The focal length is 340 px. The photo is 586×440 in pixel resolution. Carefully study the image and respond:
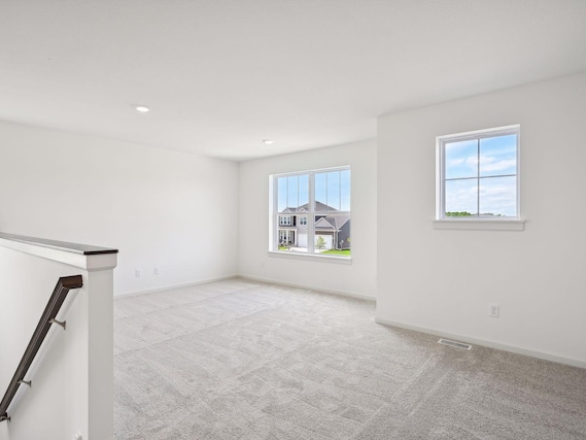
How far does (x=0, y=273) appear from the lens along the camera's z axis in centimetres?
311

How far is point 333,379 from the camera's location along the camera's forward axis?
2580mm

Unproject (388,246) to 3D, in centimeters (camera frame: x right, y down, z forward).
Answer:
(110, 31, 389)

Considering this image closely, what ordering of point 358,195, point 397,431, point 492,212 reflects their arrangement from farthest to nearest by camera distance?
1. point 358,195
2. point 492,212
3. point 397,431

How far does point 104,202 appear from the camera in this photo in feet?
16.5

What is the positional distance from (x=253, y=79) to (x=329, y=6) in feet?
3.73

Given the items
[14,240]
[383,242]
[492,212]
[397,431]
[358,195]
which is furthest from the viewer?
[358,195]

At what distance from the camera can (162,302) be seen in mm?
4929

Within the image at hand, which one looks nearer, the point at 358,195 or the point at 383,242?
the point at 383,242

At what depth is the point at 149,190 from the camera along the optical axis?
18.3ft

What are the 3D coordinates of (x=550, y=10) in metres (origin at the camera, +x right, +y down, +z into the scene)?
(1.49, -1.21, 1.97)

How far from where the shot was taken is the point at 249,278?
6.75 m

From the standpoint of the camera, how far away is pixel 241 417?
6.90ft

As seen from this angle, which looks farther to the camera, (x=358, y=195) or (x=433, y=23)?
(x=358, y=195)

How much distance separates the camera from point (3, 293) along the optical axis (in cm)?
303

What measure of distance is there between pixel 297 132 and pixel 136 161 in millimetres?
2669

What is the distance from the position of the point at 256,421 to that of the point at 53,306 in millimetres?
1332

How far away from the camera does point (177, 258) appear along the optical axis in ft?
19.6

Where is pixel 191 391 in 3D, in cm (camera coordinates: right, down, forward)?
(-73, 123, 242)

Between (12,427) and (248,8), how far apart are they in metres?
3.82

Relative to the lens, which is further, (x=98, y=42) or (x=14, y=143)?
(x=14, y=143)

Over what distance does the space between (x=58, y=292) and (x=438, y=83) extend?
3.21 meters

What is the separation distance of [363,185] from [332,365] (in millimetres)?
3026
